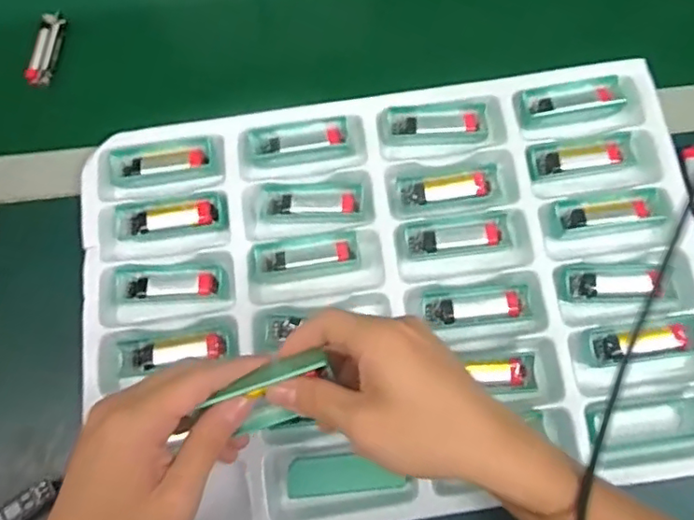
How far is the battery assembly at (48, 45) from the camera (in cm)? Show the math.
Edge pixels: (58, 13), (35, 87)
Physical size ≈ 6.9 cm
Apparent size = √((58 − 35)² + (87 − 13)²) = 77 px
Focal length ≈ 590 px
Depth = focal length × physical size / apparent size = 590 × 6.9 / 77 = 52.9 cm
